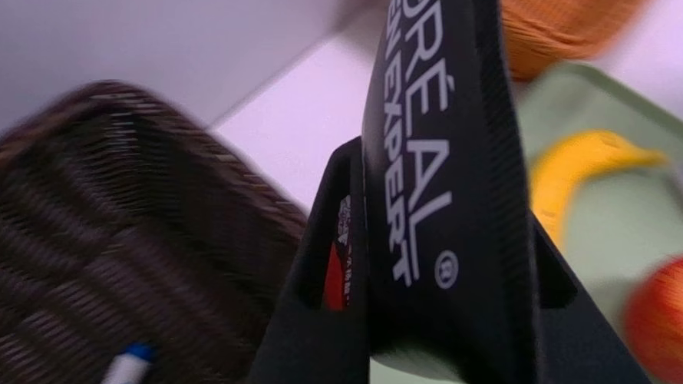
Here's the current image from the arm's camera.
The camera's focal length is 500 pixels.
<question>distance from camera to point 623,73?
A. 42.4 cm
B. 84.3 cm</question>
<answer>A</answer>
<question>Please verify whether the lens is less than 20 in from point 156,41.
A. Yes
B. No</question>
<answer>A</answer>
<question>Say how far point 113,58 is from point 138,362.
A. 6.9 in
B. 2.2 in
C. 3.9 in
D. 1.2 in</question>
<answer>A</answer>
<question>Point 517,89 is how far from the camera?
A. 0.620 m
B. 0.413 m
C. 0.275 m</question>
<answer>B</answer>
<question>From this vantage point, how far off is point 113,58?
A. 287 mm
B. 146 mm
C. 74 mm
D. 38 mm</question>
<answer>A</answer>
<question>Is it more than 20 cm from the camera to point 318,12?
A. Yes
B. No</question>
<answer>A</answer>
